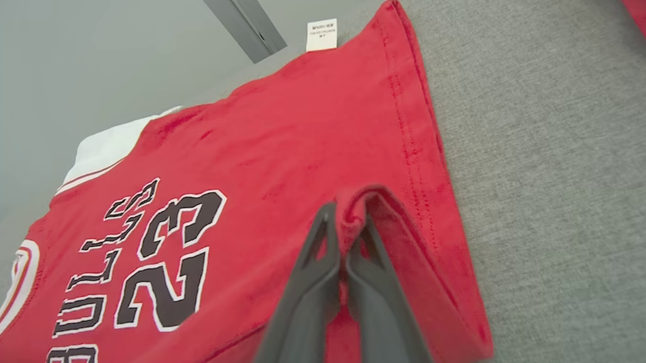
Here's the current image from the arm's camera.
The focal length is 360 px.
1. Compute the depth of the spot at pixel (429, 96) in camera coordinates. A rough figure will do. Write numbers in words.
Twenty centimetres
2. What's the distance to the spot at pixel (92, 275) from the camera position? A rough figure will do. Write numbers in words.
Twenty-seven centimetres
3. Tell me the distance between the camera and the spot at pixel (181, 253). A rough figure will do. Write numbers in words.
Twenty-two centimetres
